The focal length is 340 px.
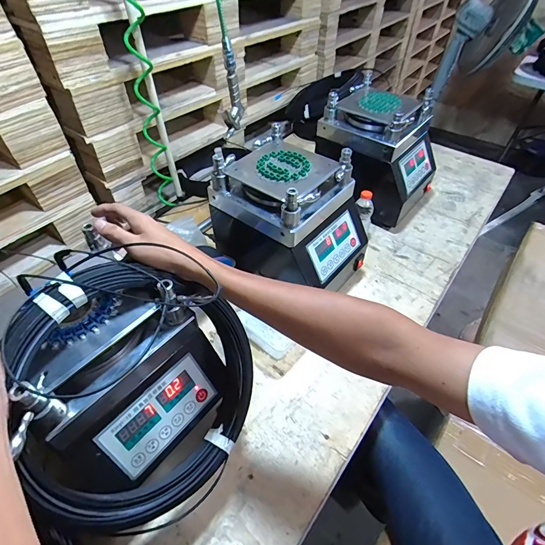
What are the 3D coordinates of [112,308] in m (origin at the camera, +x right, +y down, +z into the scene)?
(-0.201, 0.045, 0.424)

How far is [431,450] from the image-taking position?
2.138 feet

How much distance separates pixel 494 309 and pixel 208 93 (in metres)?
1.106

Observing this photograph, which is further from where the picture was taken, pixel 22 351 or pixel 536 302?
pixel 536 302

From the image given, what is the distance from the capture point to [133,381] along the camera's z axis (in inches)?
16.99

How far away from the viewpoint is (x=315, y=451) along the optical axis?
569 mm

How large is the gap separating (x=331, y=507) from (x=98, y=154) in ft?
4.426

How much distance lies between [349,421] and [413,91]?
2.400 meters

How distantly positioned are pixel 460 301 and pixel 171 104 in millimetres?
1653

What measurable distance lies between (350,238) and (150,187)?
2.415 ft

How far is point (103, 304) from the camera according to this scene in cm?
42.7

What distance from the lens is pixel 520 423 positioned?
0.239 metres

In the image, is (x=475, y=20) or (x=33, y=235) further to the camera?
(x=475, y=20)

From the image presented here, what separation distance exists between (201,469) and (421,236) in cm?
80.2

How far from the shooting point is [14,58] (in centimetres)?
65.9

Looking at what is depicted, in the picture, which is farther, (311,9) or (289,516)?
(311,9)

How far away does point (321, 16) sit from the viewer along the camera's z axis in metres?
1.298

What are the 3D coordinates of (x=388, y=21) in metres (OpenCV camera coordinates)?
(0.599, -1.297, 1.745)

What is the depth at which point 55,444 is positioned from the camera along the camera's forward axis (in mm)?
371

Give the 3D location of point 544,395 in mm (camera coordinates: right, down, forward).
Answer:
(192, 87, 238)

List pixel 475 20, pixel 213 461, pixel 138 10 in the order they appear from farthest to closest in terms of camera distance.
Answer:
pixel 475 20 > pixel 138 10 > pixel 213 461

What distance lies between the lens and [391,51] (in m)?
1.976

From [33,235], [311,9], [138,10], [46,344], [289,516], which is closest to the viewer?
[46,344]
